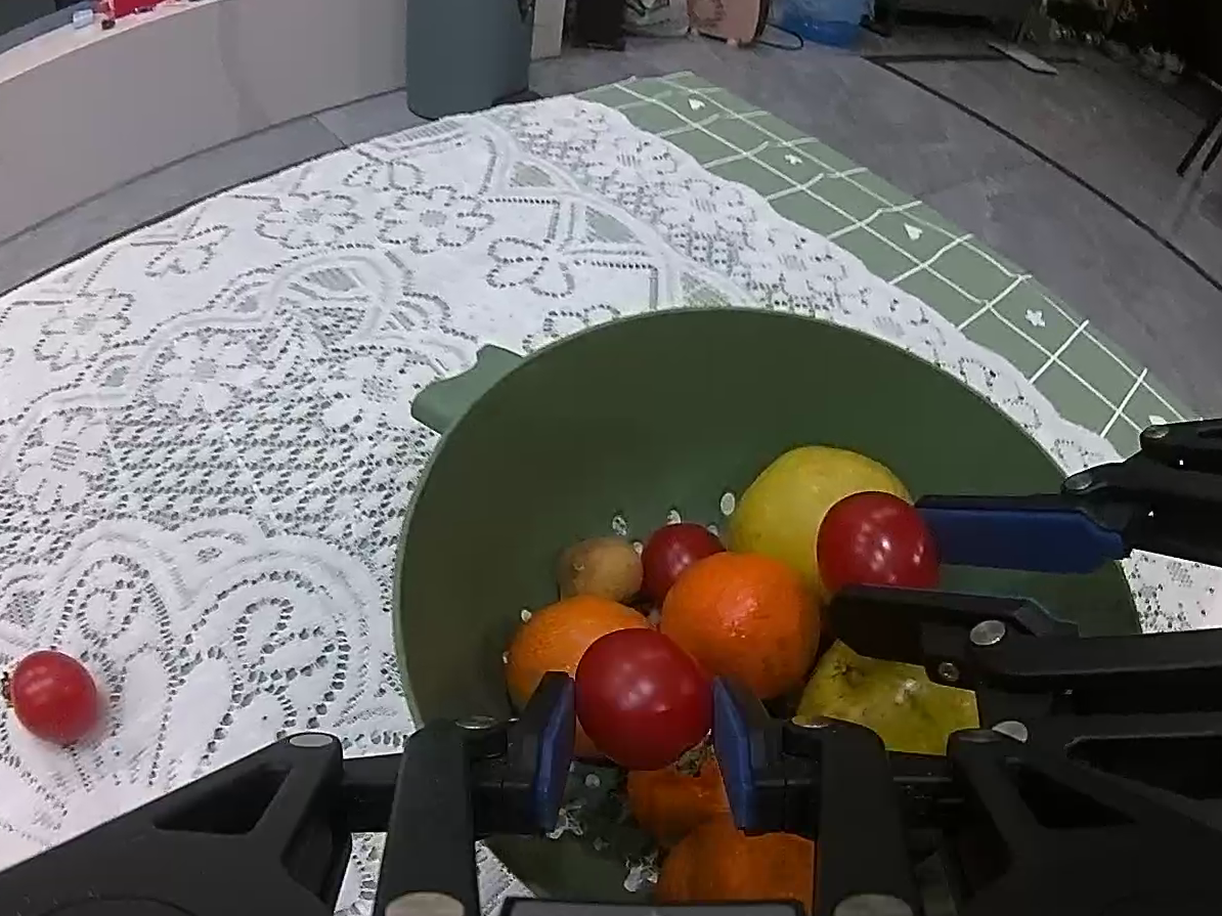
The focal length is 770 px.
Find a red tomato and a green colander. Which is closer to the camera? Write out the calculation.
Red tomato: at (644, 695), depth ≈ 14.7 cm
Green colander: at (547, 461), depth ≈ 22.6 cm
Comparison: 14.7 < 22.6
Closer: red tomato
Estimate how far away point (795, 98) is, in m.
1.62
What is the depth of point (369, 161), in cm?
41.9
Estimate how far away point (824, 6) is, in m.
1.88
